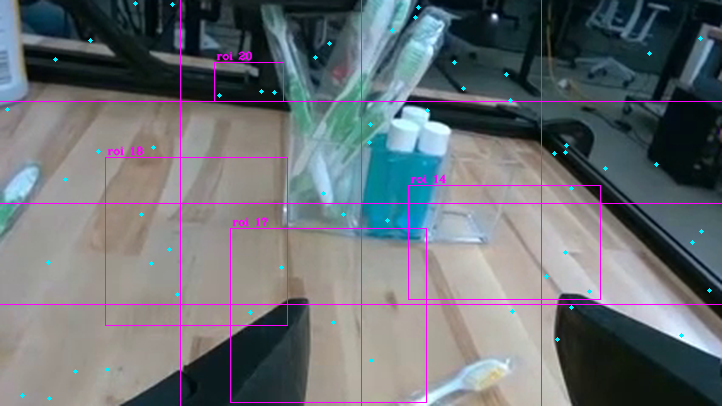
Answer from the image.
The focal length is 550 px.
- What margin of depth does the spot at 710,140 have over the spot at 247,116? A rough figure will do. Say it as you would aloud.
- Two hundred thirty-three centimetres.
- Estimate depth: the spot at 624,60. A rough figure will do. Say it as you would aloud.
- Five hundred seventeen centimetres.
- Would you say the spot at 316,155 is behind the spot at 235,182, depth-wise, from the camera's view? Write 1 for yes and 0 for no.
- 0
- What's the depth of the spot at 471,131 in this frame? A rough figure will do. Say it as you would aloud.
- Seventy-four centimetres.
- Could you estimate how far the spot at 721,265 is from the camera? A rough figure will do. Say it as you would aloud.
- Two hundred thirty-one centimetres.
